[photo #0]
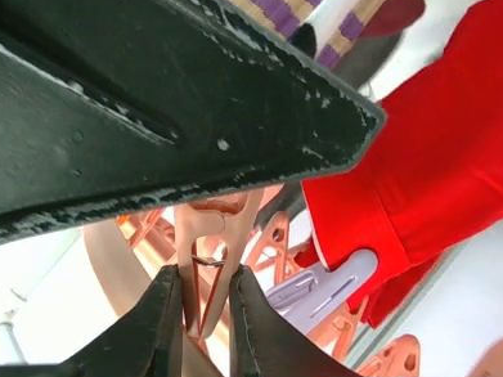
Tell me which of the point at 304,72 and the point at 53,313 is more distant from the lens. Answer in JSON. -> {"value": "point at 53,313"}
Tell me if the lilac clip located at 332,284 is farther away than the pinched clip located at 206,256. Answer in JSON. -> {"value": true}
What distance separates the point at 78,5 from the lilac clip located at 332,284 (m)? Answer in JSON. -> {"value_m": 0.190}
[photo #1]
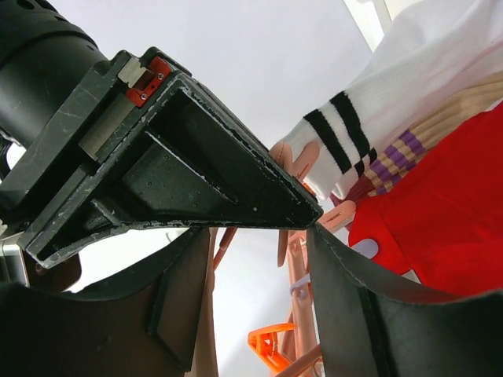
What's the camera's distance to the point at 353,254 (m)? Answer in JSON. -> {"value_m": 0.099}
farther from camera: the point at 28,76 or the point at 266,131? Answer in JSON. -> {"value": "point at 266,131"}
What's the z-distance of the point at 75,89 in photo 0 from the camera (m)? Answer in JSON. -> {"value_m": 0.083}
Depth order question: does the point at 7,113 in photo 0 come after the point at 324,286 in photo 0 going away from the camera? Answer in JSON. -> {"value": false}
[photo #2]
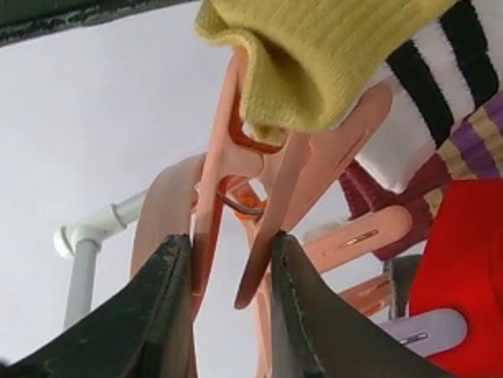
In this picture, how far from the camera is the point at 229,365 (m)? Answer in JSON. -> {"value_m": 0.689}
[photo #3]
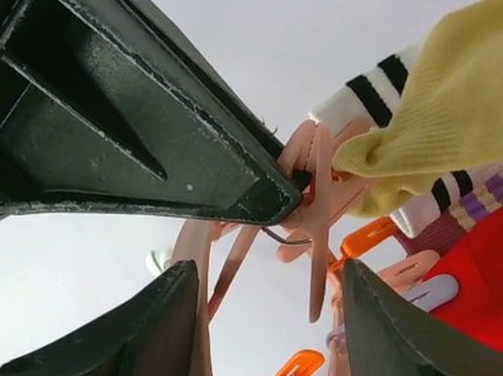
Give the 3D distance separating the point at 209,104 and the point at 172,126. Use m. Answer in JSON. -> {"value_m": 0.011}
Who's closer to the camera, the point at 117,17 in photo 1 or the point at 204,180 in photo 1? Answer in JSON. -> {"value": "point at 204,180 in photo 1"}
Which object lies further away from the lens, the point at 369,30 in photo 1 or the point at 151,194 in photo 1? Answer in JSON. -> {"value": "point at 369,30 in photo 1"}
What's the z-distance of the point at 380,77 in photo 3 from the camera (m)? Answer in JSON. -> {"value_m": 0.239}
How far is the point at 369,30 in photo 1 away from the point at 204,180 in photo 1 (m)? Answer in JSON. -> {"value_m": 0.584}
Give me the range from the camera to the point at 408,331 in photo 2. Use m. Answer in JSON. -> {"value_m": 0.249}
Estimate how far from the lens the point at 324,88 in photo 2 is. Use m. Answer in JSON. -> {"value_m": 0.126}
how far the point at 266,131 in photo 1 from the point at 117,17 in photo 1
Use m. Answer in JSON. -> {"value_m": 0.370}
